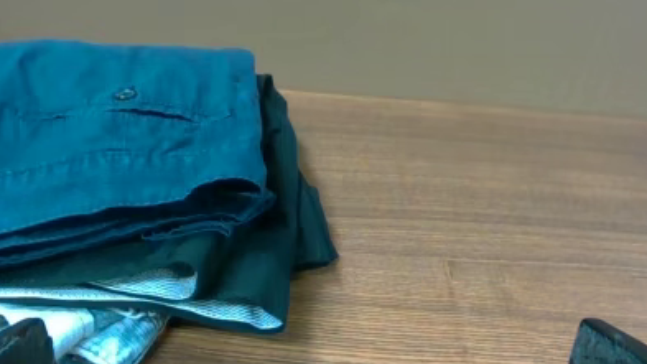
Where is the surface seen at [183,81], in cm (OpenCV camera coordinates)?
(-10.3, -7.4, 38.8)

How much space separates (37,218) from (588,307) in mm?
337

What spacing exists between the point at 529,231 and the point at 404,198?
0.332 feet

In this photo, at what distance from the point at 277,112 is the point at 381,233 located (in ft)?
0.425

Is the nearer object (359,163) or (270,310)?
(270,310)

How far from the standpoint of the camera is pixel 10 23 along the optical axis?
0.600 meters

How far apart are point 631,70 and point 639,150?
99 mm

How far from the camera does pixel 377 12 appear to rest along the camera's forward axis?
568 millimetres

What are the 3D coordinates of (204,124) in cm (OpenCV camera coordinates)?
(-7.8, -3.8, 34.9)

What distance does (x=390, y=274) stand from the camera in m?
0.370

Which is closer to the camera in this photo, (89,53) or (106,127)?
(106,127)

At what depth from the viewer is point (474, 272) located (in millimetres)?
377

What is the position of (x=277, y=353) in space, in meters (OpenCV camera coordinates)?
(-0.026, 0.096, 0.306)

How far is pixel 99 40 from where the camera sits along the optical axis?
1.987 feet

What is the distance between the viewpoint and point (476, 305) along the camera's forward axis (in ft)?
1.151

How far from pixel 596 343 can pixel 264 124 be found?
34.2cm

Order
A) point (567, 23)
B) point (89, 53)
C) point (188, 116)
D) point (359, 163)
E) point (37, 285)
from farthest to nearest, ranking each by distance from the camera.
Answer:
1. point (567, 23)
2. point (359, 163)
3. point (89, 53)
4. point (188, 116)
5. point (37, 285)

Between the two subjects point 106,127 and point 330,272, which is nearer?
point 106,127

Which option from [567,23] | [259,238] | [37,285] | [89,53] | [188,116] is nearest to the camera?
[37,285]

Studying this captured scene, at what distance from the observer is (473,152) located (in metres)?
0.528

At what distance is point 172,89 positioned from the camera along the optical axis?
0.373 meters

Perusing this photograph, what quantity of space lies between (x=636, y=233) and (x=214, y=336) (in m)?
0.340

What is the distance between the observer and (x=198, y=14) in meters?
0.581
